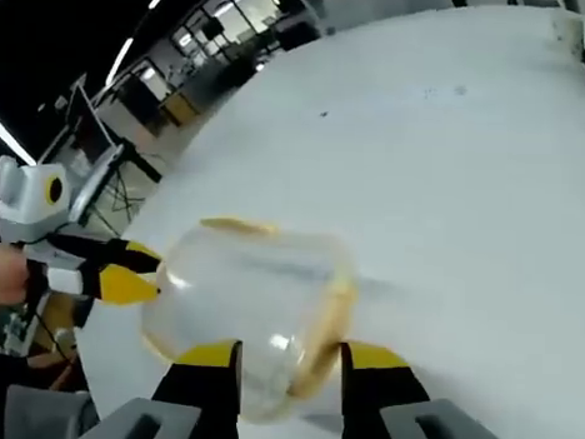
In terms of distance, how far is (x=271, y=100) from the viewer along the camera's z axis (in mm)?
569

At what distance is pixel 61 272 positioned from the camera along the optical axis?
14.1cm

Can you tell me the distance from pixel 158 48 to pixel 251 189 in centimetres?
625.4

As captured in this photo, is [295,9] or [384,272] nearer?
[384,272]

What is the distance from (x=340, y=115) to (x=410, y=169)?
6.72 inches

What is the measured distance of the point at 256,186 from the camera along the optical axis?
0.36 metres

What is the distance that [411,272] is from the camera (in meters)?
0.18

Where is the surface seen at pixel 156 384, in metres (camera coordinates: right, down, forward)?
(-0.154, 0.187, 0.230)

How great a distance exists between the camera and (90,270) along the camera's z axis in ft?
0.52

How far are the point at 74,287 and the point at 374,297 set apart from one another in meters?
0.23

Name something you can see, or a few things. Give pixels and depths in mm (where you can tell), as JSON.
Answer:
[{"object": "table", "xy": [501, 198], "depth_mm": 164}, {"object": "container", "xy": [251, 292]}, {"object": "yellow latch", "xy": [333, 317]}]

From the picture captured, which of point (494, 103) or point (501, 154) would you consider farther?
point (494, 103)

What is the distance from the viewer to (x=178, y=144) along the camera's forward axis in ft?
13.54

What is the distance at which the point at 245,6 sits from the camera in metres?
4.05

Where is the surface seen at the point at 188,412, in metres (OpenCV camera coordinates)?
(-0.027, 0.050, 0.052)

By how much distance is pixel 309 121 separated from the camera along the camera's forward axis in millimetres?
399

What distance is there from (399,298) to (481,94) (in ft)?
0.90

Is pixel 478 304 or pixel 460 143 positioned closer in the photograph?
pixel 478 304
